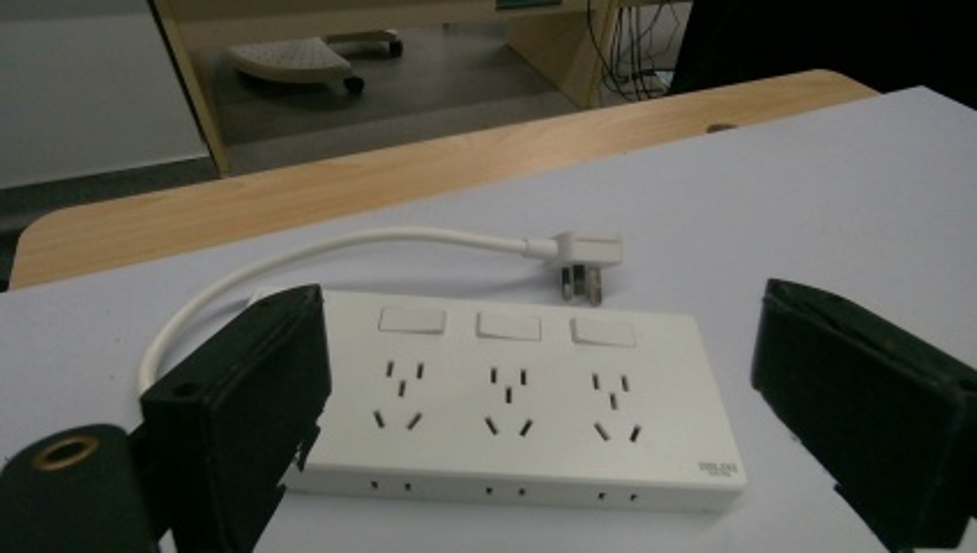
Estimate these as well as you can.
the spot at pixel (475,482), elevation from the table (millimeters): 19
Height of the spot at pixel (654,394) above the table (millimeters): 25
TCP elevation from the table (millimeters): 122
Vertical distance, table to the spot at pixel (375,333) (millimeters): 25
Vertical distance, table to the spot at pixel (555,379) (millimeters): 25
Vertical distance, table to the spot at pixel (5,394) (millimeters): 0
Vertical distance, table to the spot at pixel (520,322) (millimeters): 26
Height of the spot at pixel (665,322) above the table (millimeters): 24
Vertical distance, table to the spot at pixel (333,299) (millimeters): 25
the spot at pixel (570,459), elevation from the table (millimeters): 25
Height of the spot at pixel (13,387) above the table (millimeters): 0
